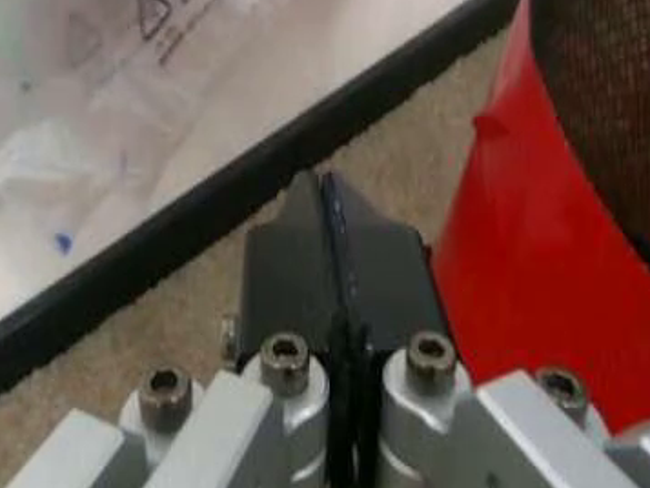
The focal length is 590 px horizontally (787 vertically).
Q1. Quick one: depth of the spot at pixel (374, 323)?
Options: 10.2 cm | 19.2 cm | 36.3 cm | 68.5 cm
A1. 10.2 cm

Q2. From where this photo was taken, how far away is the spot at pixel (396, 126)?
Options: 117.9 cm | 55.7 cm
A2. 55.7 cm

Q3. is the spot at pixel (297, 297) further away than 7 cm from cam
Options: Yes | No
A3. Yes

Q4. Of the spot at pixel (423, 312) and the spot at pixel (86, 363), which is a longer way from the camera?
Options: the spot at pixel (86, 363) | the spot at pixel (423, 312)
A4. the spot at pixel (86, 363)

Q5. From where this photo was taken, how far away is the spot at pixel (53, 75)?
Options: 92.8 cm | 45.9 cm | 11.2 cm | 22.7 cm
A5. 22.7 cm

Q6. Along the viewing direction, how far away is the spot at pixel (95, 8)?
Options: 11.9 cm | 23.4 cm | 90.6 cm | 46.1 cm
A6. 23.4 cm

